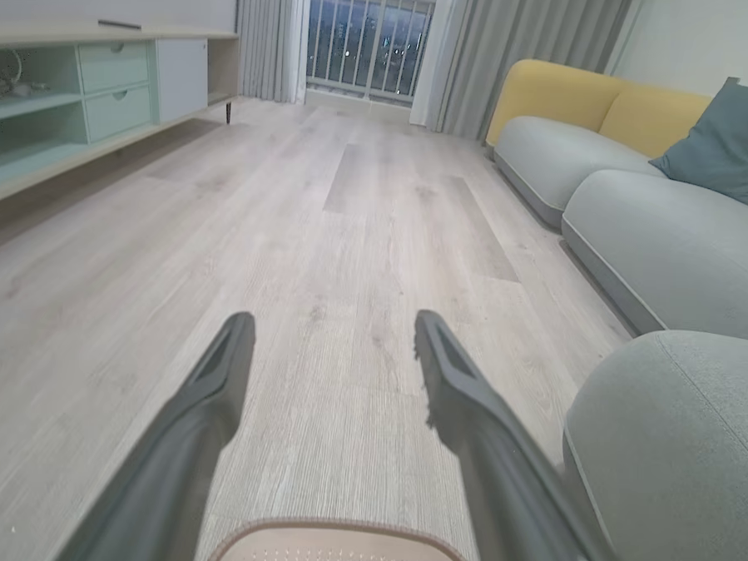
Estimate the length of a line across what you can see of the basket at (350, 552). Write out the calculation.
Real size ~ 26.4 cm
Edge pixels: (213, 552), (456, 552)
Size in pixels = 456 - 213 = 243 px
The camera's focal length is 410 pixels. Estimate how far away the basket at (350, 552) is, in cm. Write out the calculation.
Depth = focal length * real size / size in pixels = 410 * 26.4 / 243 = 44.5 cm
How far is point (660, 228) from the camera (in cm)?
114.4
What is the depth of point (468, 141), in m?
3.30
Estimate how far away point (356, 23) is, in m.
3.41
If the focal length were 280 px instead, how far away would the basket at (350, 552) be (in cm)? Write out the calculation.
Depth = focal length * real size / size in pixels = 280 * 26.4 / 243 = 30.4 cm
